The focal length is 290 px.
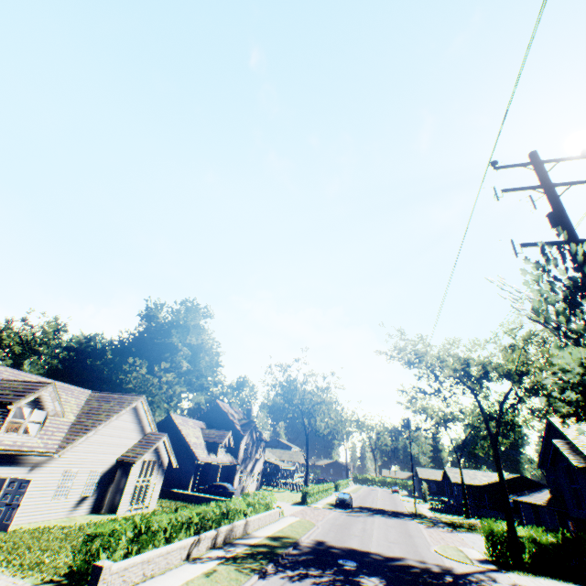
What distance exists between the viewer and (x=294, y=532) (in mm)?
21125

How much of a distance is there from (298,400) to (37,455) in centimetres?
4044

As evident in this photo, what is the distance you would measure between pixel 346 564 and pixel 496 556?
1260 centimetres

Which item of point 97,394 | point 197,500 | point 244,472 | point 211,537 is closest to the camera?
point 211,537

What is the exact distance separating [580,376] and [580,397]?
5.55 ft

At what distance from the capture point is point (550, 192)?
686 cm

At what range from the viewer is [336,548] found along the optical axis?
744 inches

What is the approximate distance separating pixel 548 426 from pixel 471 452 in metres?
17.6

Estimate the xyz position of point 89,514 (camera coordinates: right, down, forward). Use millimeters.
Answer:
(-13559, 14716, 19500)

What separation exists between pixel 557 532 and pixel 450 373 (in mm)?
12216

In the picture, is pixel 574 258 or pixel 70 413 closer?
pixel 574 258

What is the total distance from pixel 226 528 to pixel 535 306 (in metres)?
19.5

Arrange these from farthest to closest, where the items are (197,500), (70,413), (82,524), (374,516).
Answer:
(374,516)
(197,500)
(70,413)
(82,524)

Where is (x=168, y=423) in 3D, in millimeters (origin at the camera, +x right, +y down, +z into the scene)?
(-14701, 15461, 34719)

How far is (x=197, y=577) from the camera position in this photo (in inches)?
462

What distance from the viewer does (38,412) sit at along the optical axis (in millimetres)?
17781

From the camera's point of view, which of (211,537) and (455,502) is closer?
(211,537)

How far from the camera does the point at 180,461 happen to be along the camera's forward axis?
105ft

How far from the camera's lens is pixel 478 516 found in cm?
4378

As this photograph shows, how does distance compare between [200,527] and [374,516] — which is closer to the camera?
[200,527]

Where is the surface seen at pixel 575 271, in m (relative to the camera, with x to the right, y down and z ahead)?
(5.27, -0.40, 5.47)

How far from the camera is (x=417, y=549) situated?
2103cm

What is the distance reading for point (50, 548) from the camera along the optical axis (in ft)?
41.8
